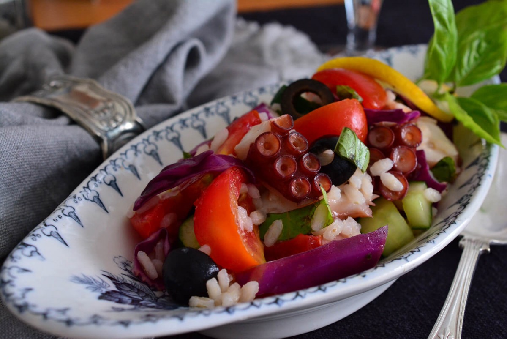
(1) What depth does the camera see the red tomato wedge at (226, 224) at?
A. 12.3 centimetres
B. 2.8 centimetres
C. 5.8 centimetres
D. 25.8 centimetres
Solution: D.
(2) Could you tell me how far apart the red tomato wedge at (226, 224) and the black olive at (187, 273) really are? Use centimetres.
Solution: 2.3 centimetres
